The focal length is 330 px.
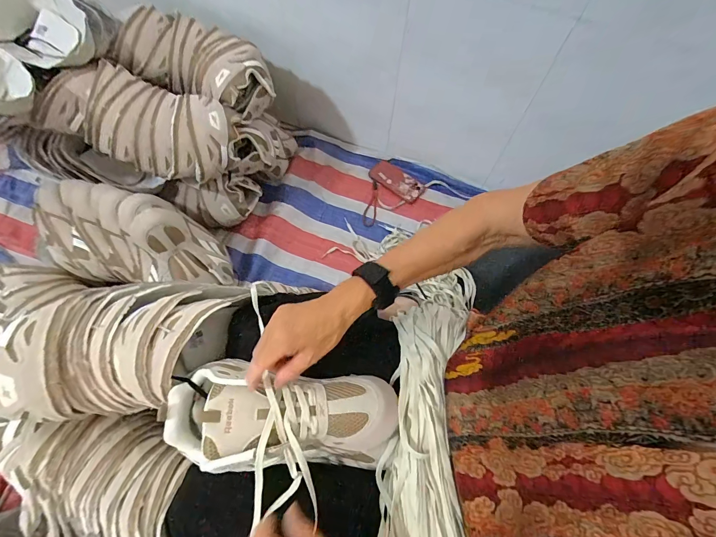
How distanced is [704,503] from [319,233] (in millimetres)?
782

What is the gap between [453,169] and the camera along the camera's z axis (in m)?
1.04

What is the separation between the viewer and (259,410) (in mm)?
356

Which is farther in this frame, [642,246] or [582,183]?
[582,183]

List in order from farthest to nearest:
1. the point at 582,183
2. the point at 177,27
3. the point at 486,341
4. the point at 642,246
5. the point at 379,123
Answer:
the point at 379,123, the point at 177,27, the point at 486,341, the point at 582,183, the point at 642,246

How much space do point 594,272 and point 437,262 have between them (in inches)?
5.87

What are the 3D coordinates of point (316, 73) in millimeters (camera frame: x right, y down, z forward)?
(-126, -598, 998)

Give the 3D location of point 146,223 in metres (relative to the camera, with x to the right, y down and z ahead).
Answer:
(-0.391, -0.083, 0.604)

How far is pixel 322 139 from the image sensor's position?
3.176ft

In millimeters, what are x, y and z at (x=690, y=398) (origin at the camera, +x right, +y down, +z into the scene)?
(166, 65, 163)

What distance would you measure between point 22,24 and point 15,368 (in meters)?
0.76

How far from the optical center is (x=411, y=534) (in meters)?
0.32

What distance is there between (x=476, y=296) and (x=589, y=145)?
427 millimetres

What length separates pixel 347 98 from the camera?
1043mm

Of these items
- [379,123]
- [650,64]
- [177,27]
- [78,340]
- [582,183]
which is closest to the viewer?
[582,183]

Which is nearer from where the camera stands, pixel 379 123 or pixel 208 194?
pixel 208 194

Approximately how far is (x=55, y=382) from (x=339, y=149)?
81.7cm

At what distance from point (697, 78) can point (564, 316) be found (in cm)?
71.9

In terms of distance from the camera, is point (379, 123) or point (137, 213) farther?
point (379, 123)

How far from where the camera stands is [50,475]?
1.343 feet

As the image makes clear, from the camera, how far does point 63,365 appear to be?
37.9cm

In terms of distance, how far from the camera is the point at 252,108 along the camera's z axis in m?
0.71

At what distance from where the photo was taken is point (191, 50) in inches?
27.62
